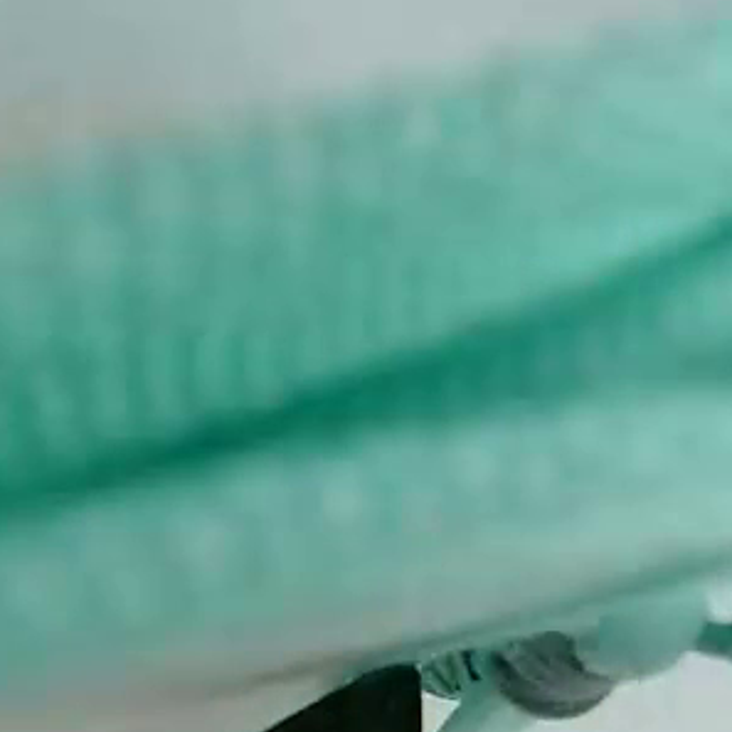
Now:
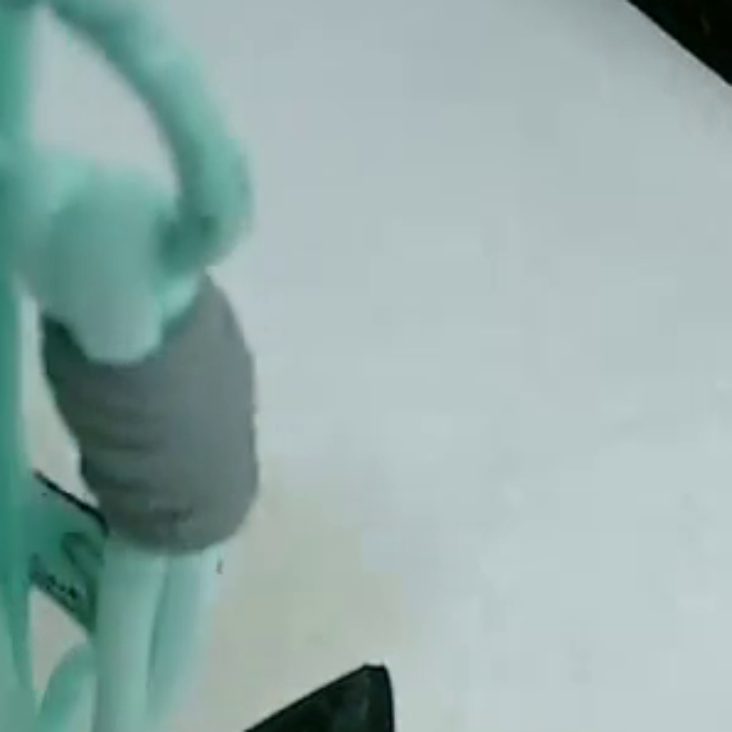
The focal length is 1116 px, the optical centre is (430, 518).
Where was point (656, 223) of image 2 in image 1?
out of view
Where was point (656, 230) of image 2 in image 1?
out of view
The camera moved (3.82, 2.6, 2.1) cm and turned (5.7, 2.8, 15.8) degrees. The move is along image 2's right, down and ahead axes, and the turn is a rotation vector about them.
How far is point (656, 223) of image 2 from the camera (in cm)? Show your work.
Match in image 1: out of view, so can't triangulate
Estimated depth ≈ 30.2 cm
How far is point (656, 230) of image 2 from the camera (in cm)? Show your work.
Match in image 1: out of view, so can't triangulate
Estimated depth ≈ 30.0 cm
